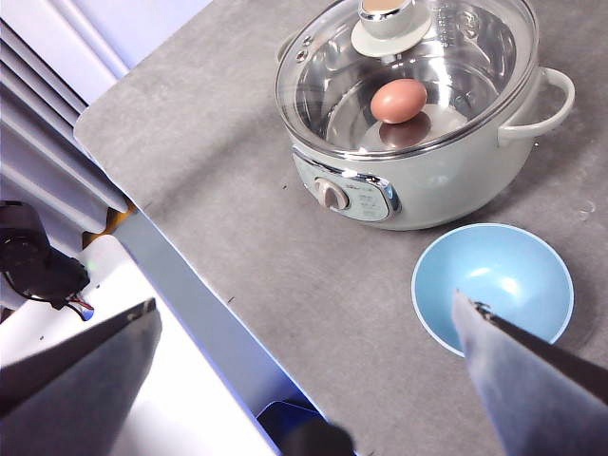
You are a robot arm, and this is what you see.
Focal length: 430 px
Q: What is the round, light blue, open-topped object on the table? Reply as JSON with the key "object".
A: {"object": "bowl"}
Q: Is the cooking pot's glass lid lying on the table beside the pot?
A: No, it's on the pot.
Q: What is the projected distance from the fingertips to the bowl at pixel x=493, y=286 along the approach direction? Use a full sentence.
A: To be level with the bowl at pixel x=493, y=286, the gripper must still advance 8.8 inches.
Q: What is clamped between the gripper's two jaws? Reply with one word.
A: Nothing
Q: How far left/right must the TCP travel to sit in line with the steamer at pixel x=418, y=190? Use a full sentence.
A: To line the gripper up with the steamer at pixel x=418, y=190, it needs to move 3.6 inches right.
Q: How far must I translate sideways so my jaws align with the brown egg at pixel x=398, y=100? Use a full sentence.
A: The lateral offset of the brown egg at pixel x=398, y=100 from the gripper fingertips is 3.4 inches right.
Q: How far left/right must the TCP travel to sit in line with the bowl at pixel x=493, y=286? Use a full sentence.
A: The side-to-side move that centers the gripper on the bowl at pixel x=493, y=286 is 6.4 inches right.
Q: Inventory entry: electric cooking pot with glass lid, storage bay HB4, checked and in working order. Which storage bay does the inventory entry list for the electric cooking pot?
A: Storage bay HB4
